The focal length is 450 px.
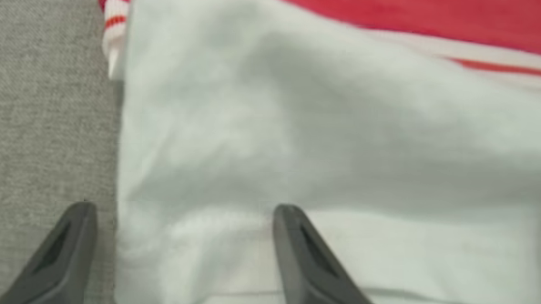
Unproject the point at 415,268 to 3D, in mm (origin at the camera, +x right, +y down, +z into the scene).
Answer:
(33, 27, 109)

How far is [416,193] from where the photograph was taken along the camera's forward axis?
110mm

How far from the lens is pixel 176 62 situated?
0.090 meters

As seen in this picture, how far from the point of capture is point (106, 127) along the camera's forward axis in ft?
0.374

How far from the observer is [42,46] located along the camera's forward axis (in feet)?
0.410

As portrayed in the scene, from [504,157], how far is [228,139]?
0.192 ft

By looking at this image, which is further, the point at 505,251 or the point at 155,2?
the point at 505,251

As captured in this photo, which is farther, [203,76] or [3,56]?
[3,56]

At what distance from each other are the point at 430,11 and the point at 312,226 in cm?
8.4

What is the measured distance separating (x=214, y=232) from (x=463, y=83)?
61mm

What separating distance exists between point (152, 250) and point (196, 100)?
0.111ft

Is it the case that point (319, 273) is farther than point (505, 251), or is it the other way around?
point (505, 251)

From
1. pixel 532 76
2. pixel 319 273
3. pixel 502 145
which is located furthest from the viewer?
pixel 532 76

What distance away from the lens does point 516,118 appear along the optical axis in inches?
4.20

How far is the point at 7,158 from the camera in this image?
104 mm

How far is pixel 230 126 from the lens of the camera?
0.316 ft

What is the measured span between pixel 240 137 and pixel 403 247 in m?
0.047

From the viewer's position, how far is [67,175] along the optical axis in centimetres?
10.5

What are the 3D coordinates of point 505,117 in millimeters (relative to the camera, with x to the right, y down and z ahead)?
(48, -7, 106)

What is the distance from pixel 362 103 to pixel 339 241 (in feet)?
0.106

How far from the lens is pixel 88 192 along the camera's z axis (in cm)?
10.4

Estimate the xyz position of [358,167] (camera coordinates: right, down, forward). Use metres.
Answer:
(0.019, 0.004, 0.105)

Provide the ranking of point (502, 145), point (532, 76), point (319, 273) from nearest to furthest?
point (319, 273), point (502, 145), point (532, 76)
